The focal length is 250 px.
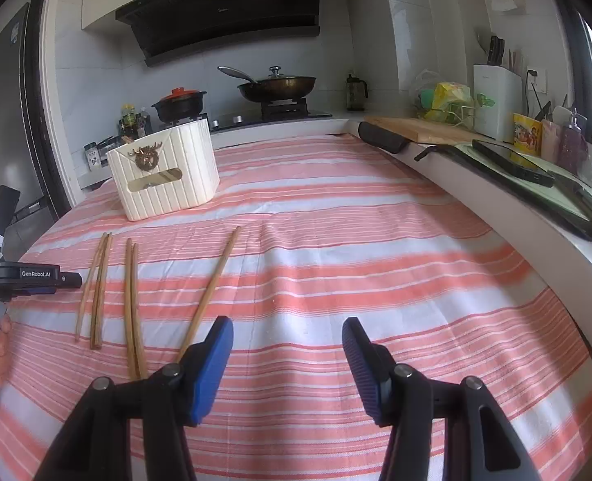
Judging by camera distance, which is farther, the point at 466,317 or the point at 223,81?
the point at 223,81

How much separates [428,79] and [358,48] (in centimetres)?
52.1

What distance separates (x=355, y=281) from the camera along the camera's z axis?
0.197m

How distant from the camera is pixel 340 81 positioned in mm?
1135

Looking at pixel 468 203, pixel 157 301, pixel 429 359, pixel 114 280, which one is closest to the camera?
pixel 429 359

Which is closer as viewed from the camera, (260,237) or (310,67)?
(260,237)

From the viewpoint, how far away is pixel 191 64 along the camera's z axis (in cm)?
100.6

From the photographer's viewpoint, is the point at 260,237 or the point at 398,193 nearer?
the point at 260,237

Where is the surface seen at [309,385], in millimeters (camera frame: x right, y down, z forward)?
(8, 81, 125)

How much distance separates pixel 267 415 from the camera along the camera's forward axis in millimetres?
110

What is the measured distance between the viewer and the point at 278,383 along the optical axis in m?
0.127

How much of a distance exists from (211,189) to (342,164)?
0.245 metres

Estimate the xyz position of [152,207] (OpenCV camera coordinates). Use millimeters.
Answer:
(-224, -55, 347)

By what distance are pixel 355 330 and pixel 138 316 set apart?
0.586 feet

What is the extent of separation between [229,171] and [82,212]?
393mm

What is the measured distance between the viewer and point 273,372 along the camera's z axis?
13.4 centimetres

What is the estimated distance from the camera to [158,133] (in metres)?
0.291

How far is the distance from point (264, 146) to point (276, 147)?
5.0 cm

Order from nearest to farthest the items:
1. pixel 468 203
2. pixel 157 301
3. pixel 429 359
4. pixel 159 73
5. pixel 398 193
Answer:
1. pixel 429 359
2. pixel 157 301
3. pixel 468 203
4. pixel 398 193
5. pixel 159 73

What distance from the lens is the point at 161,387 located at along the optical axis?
60mm

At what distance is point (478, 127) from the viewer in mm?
602

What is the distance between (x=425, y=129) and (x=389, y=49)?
611 mm

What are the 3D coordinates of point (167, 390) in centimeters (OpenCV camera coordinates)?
(-3.9, 4.5, 5.9)
